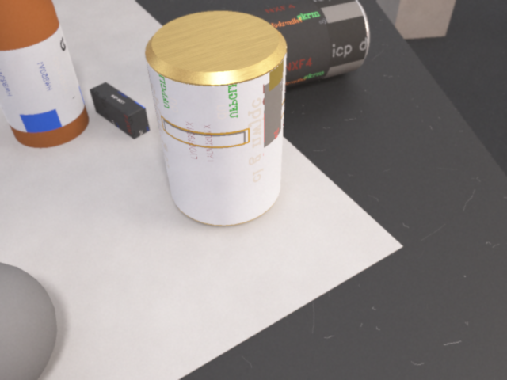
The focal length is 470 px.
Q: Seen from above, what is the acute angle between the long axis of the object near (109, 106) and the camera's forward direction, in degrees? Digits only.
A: 46
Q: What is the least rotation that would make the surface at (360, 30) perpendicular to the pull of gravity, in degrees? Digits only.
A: 60
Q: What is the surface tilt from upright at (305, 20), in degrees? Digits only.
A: 59
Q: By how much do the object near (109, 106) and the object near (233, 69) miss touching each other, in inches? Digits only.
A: 2.1
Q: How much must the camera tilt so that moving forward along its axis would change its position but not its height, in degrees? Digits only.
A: 45
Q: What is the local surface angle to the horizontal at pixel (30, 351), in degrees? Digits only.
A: 77
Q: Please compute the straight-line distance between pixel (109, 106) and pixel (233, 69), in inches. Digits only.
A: 6.7
